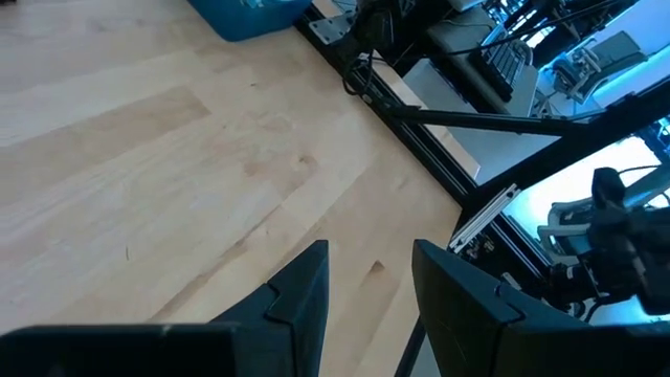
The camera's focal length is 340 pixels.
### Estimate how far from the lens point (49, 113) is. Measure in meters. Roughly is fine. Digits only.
0.31

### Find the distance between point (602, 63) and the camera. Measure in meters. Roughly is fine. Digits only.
3.68

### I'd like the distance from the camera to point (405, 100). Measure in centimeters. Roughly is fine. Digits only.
72

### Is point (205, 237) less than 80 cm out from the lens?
Yes

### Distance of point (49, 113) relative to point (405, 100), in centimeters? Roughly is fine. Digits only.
59

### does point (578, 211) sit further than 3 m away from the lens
No

